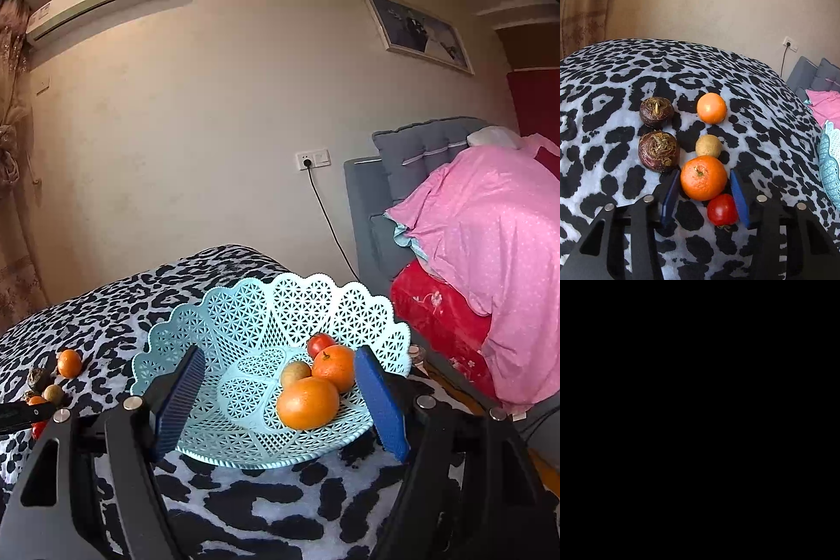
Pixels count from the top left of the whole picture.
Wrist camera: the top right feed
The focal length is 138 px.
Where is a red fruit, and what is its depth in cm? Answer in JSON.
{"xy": [722, 210], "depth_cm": 9.5}
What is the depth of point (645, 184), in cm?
11.0
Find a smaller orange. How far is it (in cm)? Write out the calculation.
Position in the image: (711, 108)
Edge pixels: (708, 92), (714, 124)
Size in the image = sqrt((714 - 708)^2 + (124 - 92)^2) = 33 px
Actual size: about 4.0 cm
Distance = focal length * actual size / size in the image = 138 * 4.0 / 33 = 16.7 cm
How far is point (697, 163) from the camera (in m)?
0.10
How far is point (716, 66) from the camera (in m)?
0.29
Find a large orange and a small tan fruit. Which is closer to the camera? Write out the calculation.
Large orange: at (704, 178), depth: about 9.9 cm
Small tan fruit: at (708, 145), depth: about 13.0 cm
Depths: 9.9 < 13.0
Closer: large orange
